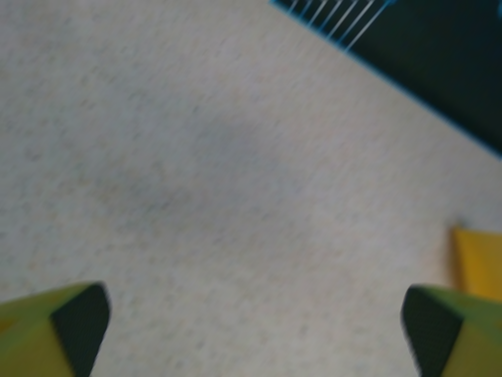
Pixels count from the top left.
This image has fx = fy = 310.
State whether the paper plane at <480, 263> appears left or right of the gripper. That's right.
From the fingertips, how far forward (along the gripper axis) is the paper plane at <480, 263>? Approximately 0.227 m.
